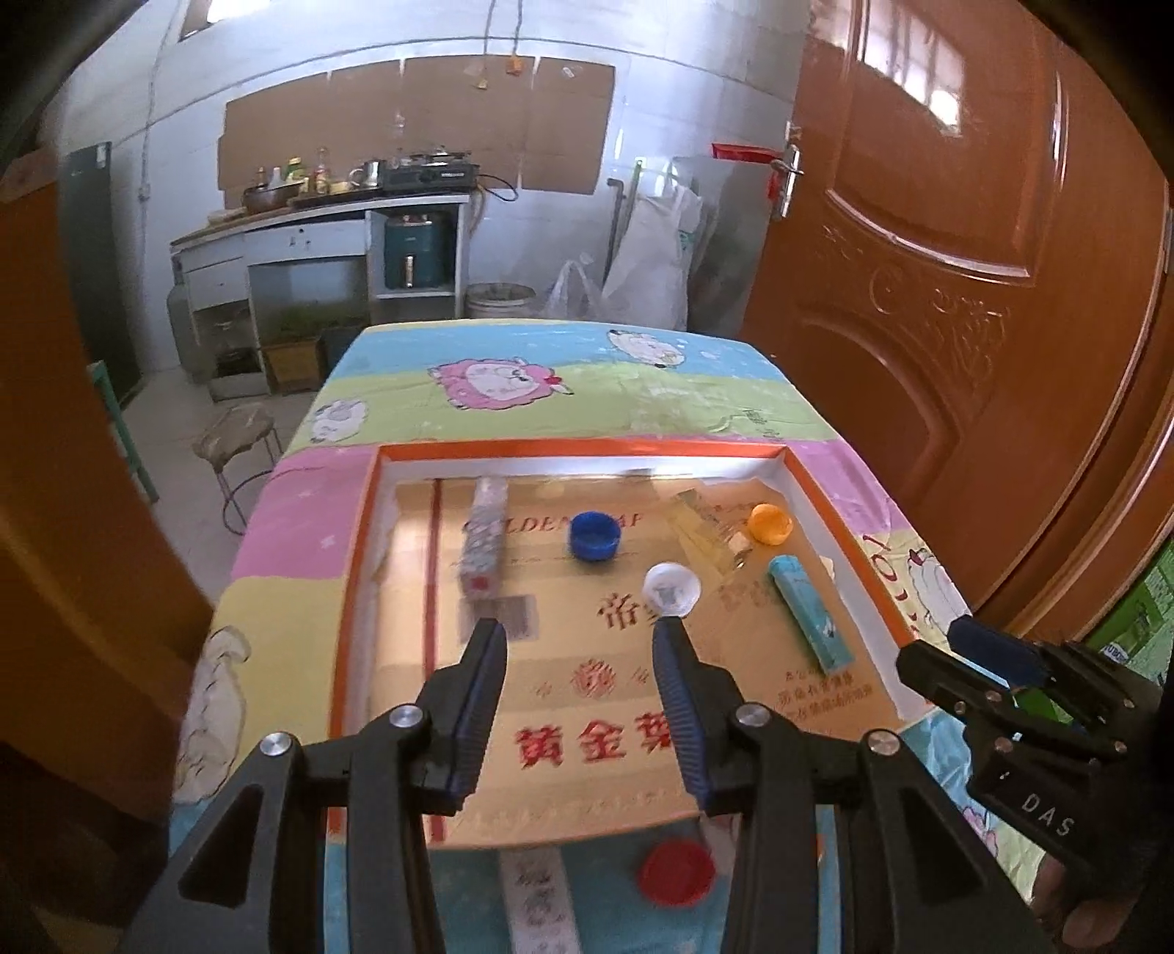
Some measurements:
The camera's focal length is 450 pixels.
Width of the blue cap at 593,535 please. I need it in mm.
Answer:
31 millimetres.
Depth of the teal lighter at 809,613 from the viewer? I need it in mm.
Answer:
233 millimetres.
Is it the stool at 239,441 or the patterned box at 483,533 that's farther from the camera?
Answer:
The stool.
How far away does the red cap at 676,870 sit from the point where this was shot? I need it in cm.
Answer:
13.7 centimetres.
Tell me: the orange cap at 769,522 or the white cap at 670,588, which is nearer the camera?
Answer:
The white cap.
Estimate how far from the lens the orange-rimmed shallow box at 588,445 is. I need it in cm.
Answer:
29.6 centimetres.
